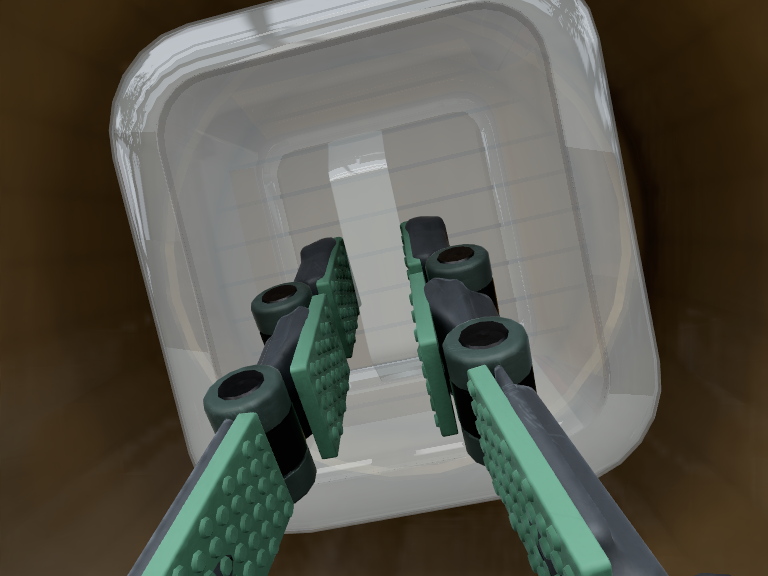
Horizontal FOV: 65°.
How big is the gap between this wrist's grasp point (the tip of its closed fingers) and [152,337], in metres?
0.195

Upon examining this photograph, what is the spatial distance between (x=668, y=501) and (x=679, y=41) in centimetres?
17.8

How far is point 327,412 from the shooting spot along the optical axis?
12.7 centimetres

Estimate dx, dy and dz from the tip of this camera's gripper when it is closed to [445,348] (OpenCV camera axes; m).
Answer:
(0.013, 0.010, -0.060)

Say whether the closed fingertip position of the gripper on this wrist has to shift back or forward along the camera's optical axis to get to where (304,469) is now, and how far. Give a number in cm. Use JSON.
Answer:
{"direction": "back", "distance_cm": 5.0}

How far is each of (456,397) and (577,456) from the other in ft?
0.093

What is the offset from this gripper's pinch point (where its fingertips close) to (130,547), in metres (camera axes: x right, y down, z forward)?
(-0.091, 0.094, 0.048)

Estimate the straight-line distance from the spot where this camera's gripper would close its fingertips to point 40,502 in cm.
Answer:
13.9

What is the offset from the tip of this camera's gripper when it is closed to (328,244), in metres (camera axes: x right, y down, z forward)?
(-0.015, -0.014, 0.006)

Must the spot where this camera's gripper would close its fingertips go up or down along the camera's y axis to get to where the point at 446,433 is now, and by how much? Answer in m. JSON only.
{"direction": "down", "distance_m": 0.029}

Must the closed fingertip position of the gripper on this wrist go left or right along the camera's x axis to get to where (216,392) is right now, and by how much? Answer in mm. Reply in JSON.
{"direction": "left", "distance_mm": 31}

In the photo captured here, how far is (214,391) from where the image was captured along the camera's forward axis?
0.116m

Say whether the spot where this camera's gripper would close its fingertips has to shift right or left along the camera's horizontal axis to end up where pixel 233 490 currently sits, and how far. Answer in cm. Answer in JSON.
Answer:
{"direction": "left", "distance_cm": 2.3}

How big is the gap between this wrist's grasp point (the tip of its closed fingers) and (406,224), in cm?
2.3

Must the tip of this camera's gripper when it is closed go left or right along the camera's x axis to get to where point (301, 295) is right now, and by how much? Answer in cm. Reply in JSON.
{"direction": "left", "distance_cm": 1.9}

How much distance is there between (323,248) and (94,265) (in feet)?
0.517

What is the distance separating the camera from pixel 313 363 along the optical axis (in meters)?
0.122

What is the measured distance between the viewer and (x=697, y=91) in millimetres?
243

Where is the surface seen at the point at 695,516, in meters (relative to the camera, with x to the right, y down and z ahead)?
(0.108, 0.079, 0.207)

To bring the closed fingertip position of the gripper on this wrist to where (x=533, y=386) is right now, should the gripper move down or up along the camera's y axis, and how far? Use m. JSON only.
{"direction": "down", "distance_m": 0.017}
